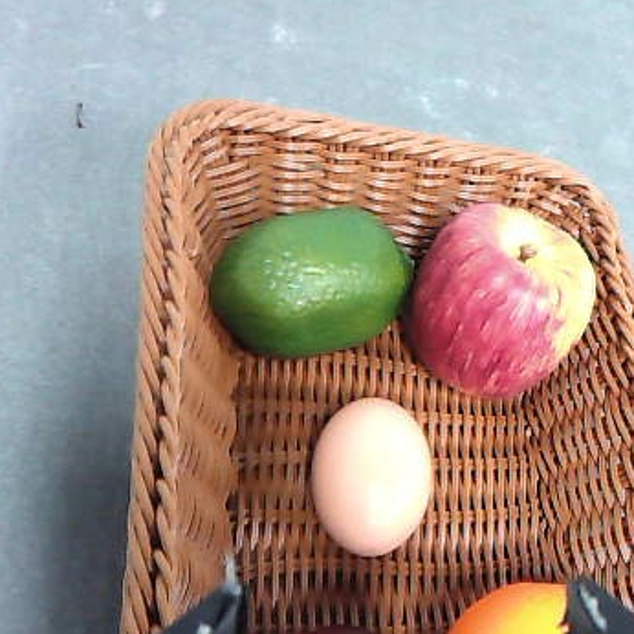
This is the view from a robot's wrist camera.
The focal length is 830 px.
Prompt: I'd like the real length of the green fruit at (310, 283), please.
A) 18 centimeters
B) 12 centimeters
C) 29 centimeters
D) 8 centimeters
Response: D)

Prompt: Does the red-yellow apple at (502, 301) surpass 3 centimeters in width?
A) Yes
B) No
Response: A)

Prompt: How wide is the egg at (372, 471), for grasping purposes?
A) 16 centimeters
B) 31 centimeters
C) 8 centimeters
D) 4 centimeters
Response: D)

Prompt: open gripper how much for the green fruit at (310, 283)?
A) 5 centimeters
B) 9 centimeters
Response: A)

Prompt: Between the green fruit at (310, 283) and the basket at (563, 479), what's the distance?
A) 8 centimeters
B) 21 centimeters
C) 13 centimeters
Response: C)

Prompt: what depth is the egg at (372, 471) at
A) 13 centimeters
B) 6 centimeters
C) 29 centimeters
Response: C)

